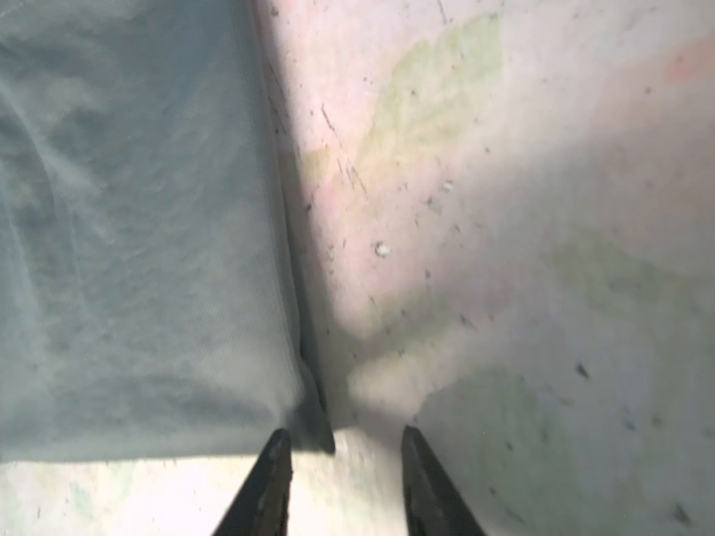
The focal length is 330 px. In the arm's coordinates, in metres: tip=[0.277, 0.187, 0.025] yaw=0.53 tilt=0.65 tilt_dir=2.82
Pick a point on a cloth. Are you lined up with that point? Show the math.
Cloth: at (119, 230)
Spot straight below the gripper: (352, 424)
Error right in the picture ≈ -0.090 m
Error up in the picture ≈ 0.060 m
Picture right, in the arm's axes = (cos(yaw), sin(yaw)) = (cos(0.53), sin(0.53)) = (0.863, 0.506)
Picture up, in the arm's axes = (-sin(yaw), cos(yaw)) = (-0.506, 0.863)
Move = error right × picture right + error up × picture up = -0.090 × (0.863, 0.506) + 0.060 × (-0.506, 0.863) = (-0.108, 0.006) m
New position = tip + move = (0.277, 0.187) + (-0.108, 0.006) = (0.169, 0.193) m
Distance to move = √((-0.108)² + 0.006²) = 0.108 m
Lined up (within 0.02 m)? 0.108 ≥ 0.02, so no
